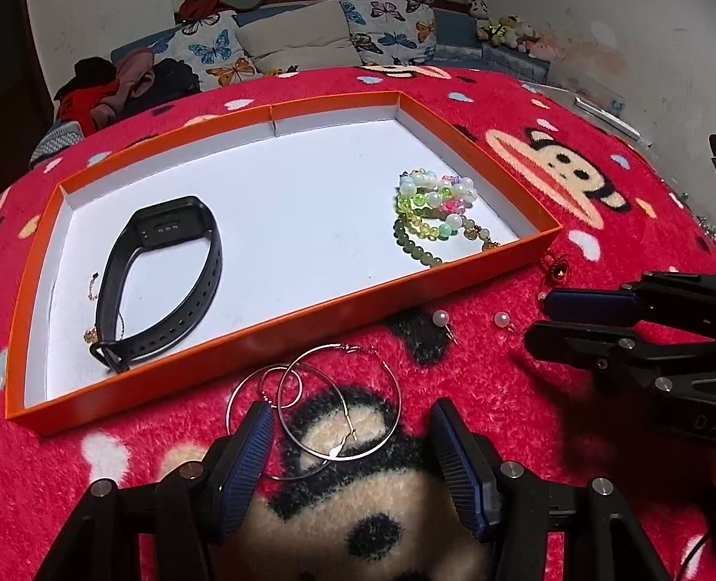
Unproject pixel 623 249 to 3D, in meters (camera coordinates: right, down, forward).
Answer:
(0.221, -0.040, 0.208)

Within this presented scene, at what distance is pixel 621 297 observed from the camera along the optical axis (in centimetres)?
12.8

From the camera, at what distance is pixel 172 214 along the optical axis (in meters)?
0.16

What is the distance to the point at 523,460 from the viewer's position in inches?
4.42

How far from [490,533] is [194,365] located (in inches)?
4.29

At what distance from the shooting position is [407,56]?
1.51 metres

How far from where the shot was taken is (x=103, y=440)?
103mm

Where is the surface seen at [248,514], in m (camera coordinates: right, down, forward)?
(-0.040, 0.082, 0.096)

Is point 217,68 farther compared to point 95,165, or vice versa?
point 217,68

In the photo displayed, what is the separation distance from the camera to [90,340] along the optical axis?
12.9 cm

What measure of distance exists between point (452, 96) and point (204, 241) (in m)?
0.34

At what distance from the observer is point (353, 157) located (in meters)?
0.23

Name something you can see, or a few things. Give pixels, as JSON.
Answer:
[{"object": "black fitness band", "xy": [159, 279]}, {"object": "small gold chain", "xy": [93, 333]}]

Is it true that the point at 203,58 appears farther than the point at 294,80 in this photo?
Yes

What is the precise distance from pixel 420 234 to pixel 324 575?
172mm

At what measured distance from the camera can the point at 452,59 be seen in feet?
5.69

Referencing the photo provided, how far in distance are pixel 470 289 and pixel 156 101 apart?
1.38 meters

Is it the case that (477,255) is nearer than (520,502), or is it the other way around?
(520,502)
